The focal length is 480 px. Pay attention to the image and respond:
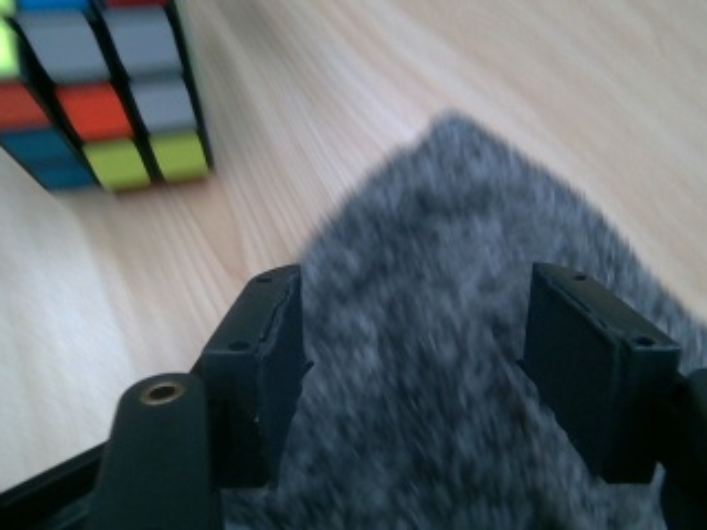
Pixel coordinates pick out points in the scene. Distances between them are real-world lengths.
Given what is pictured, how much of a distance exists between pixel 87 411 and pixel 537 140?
0.602 ft

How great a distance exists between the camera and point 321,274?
0.455 ft

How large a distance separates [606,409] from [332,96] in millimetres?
162

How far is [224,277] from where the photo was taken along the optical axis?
0.508 feet

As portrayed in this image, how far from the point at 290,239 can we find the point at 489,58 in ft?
0.423

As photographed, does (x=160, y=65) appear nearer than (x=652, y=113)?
Yes

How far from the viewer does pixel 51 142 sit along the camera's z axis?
0.141 metres

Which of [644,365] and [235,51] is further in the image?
[235,51]

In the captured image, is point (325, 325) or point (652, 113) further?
point (652, 113)

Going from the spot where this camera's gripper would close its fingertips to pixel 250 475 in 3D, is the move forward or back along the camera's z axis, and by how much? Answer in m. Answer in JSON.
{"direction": "back", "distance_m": 0.041}

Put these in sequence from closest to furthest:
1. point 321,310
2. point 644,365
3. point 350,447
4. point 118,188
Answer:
point 644,365, point 350,447, point 321,310, point 118,188

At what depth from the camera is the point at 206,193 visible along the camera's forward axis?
0.556ft

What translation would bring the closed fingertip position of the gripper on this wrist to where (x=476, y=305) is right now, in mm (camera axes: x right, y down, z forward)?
(22, 3, 25)

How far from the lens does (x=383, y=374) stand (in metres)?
0.131

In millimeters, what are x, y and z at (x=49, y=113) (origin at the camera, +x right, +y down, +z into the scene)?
(-82, -41, 132)

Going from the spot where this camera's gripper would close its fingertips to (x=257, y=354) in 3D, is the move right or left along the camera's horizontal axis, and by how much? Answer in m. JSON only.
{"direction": "left", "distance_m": 0.027}

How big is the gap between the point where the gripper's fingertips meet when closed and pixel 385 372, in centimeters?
3.0

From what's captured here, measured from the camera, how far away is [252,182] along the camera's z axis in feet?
0.567

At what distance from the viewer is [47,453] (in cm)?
12.8

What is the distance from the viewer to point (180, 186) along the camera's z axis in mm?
170

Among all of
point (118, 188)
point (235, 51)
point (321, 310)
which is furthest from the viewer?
point (235, 51)

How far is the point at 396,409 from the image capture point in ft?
0.401

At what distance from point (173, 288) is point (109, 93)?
58mm

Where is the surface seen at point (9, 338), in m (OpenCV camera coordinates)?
(-0.099, 0.021, 0.142)

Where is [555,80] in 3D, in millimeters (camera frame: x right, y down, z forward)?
(90, -82, 210)

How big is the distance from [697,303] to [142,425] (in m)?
0.178

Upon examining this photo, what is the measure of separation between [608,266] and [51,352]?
177 mm
